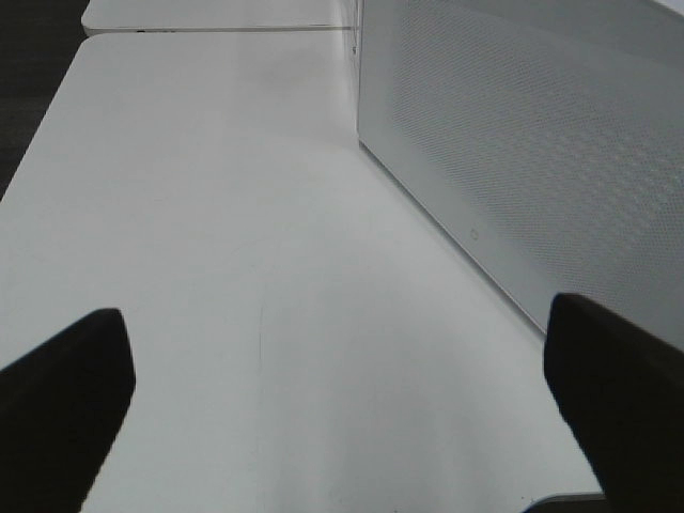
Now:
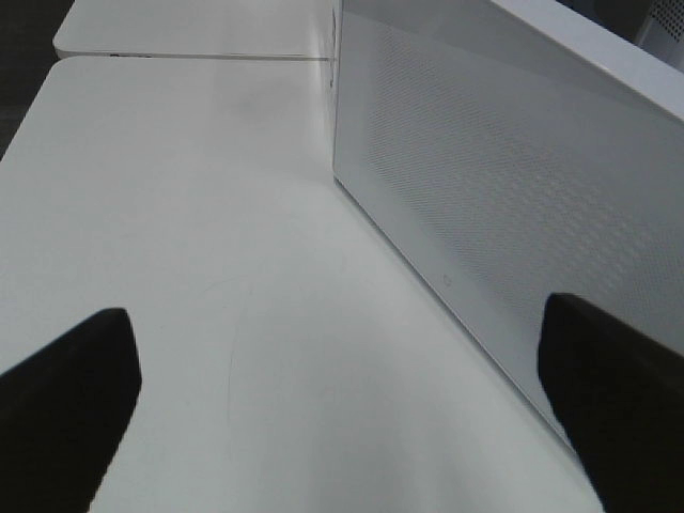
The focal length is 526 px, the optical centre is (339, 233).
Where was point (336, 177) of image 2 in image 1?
[361, 141]
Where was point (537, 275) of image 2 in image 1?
[566, 219]
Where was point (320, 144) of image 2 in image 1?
[343, 110]
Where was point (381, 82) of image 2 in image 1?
[403, 35]
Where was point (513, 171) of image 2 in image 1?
[541, 112]
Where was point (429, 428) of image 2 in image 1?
[457, 380]
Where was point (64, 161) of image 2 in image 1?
[94, 133]
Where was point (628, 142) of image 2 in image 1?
[661, 65]
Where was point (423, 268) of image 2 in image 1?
[450, 226]
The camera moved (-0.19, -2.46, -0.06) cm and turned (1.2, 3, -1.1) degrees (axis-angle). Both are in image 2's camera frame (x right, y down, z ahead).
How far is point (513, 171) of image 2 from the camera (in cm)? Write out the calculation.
Match in image 1: (541, 112)
Lens distortion: small
Corrected for the turn = (541, 112) rotated by (-1.2, -3, 1.1) degrees = (511, 129)
Parallax in y = 129 − 171 = -42 px
Pixels from centre = 129 − 233 = -104 px
Depth = (focal length × move down − pixels from centre × move ahead) ÷ parallax = (526 × (-2.46) − (-104) × (-0.06)) ÷ (-42) = (-1293.96 − 6.24) ÷ (-42) = -1300.2 ÷ (-42) = 31.0 cm
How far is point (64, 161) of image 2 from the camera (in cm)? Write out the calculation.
Match in image 1: (94, 133)
Lens distortion: small
Corrected for the turn = (94, 133) rotated by (-1.2, -3, 1.1) degrees = (63, 137)
Parallax in y = 137 − 161 = -24 px
Pixels from centre = 137 − 233 = -96 px
Depth = (focal length × move down − pixels from centre × move ahead) ÷ parallax = (526 × (-2.46) − (-96) × (-0.06)) ÷ (-24) = (-1293.96 − 5.76) ÷ (-24) = -1299.72 ÷ (-24) = 54.2 cm
